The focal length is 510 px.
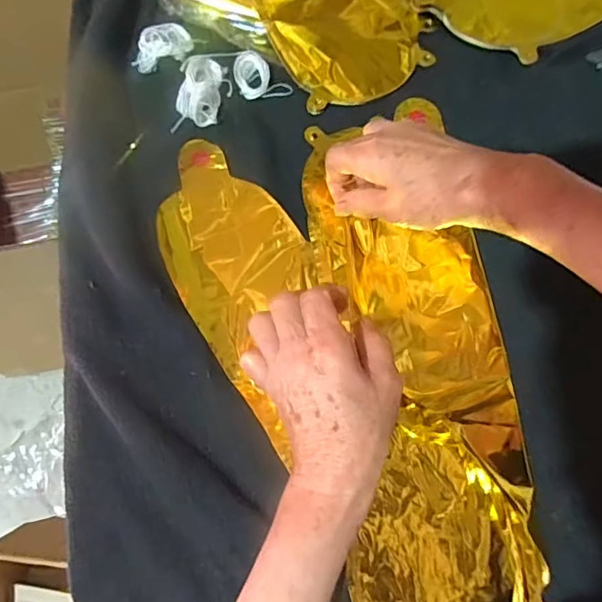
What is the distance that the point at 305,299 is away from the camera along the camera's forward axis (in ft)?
1.13

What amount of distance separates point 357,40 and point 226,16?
4.77 inches

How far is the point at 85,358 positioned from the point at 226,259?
0.13 meters

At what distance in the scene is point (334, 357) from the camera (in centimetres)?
31.9

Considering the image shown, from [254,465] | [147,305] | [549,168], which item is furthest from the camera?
[147,305]

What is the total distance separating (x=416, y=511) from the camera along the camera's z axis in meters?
0.35

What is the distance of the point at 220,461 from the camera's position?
35.3 cm

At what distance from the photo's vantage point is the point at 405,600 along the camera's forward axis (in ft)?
1.06

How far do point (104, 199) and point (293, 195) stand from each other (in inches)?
6.00

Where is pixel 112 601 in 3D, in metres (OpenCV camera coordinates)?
(-0.125, 0.199, 0.328)

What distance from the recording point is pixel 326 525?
0.949 ft

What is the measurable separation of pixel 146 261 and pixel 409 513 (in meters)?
0.27

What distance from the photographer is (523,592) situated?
1.047 feet

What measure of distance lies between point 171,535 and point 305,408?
0.429 feet

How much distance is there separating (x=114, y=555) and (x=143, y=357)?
13.7 centimetres

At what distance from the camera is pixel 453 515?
1.123 ft

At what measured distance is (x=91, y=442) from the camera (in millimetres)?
359

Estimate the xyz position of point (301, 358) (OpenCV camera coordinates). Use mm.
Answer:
(0, 37, 325)

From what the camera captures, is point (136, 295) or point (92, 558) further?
point (136, 295)

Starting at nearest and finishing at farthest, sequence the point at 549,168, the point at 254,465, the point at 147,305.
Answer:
the point at 549,168 → the point at 254,465 → the point at 147,305

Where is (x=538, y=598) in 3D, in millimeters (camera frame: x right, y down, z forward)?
(150, 188, 317)

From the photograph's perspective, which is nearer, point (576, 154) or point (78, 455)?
point (78, 455)

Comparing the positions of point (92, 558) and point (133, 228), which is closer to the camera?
point (92, 558)
